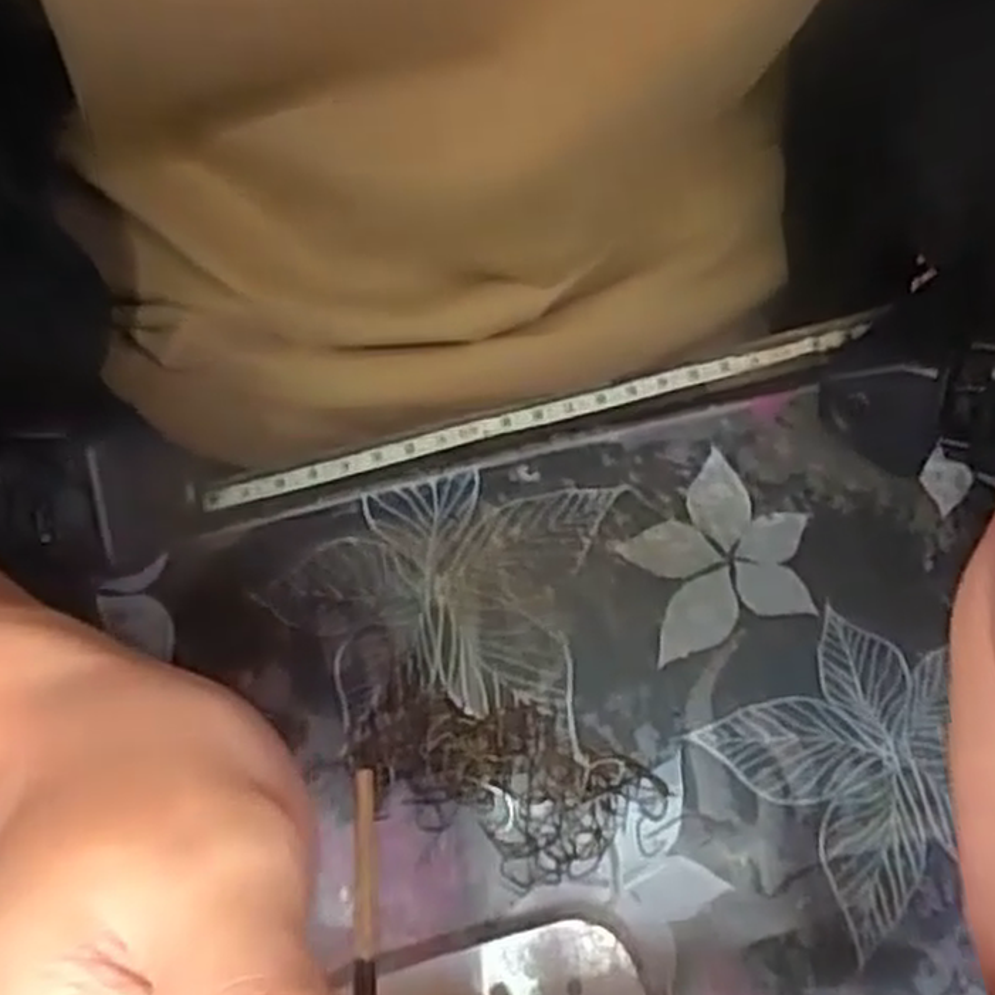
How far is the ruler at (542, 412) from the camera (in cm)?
32.8
